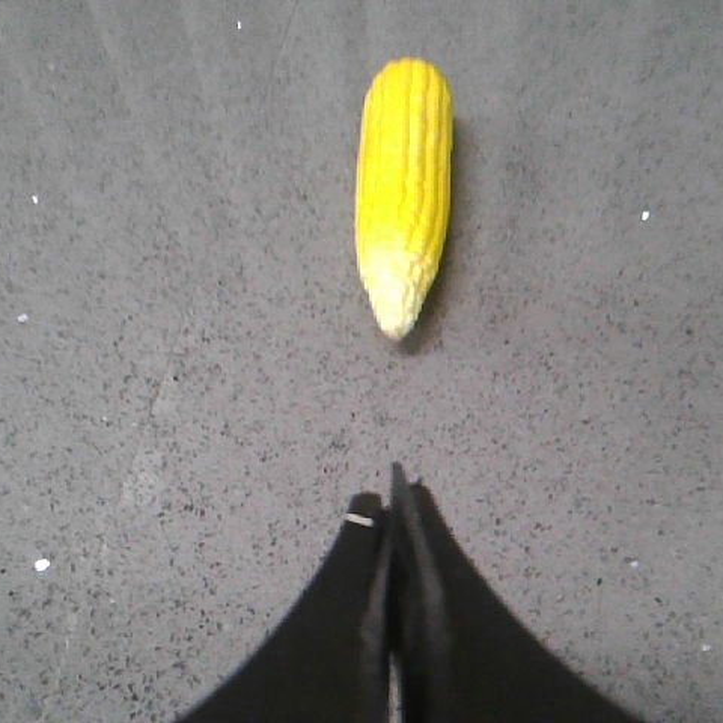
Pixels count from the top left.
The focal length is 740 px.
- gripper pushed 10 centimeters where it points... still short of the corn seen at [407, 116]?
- Yes
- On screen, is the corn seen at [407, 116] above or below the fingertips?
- Above
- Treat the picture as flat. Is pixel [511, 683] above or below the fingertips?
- Below
